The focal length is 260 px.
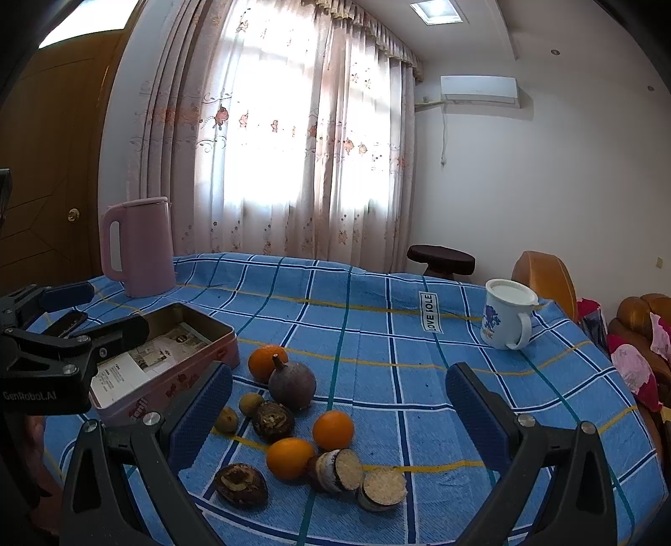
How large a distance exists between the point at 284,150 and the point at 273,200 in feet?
0.99

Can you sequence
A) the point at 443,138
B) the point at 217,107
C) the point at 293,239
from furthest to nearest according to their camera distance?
the point at 443,138 → the point at 293,239 → the point at 217,107

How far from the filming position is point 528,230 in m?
1.85

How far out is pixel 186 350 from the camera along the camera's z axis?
0.31 metres

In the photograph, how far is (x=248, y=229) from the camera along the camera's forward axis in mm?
1325

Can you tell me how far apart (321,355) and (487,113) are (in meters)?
2.71

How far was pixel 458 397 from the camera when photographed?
0.09 m

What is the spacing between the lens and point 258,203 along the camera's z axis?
4.311 ft

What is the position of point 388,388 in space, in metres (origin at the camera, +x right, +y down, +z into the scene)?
(0.058, 0.115, 0.280)

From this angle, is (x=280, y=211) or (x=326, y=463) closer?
(x=326, y=463)

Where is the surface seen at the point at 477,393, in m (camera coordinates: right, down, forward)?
(0.051, 0.038, 0.079)

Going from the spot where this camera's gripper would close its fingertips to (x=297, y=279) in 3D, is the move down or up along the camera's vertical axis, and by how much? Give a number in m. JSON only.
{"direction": "up", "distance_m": 0.055}

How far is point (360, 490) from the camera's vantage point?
0.14 metres

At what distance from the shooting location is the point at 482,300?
45.3 centimetres

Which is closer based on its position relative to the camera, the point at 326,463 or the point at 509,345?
the point at 326,463

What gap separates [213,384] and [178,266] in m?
0.62

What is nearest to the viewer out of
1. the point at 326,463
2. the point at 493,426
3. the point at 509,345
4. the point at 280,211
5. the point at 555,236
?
the point at 493,426

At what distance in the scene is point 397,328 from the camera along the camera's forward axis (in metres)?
0.42

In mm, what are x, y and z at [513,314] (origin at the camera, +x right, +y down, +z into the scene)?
(271, 40, 331)

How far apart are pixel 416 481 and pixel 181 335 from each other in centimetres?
36.2

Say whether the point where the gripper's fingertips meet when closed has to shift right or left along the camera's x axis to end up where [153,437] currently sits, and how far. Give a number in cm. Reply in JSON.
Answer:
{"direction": "left", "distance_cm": 5.5}

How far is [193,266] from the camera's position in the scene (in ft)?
1.86

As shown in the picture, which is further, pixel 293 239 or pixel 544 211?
pixel 544 211

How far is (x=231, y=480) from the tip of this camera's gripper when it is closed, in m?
0.13

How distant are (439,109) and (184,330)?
286.8cm

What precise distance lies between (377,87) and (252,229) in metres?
1.65

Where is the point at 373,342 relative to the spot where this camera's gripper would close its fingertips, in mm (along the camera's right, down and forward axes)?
(52, 42, 247)
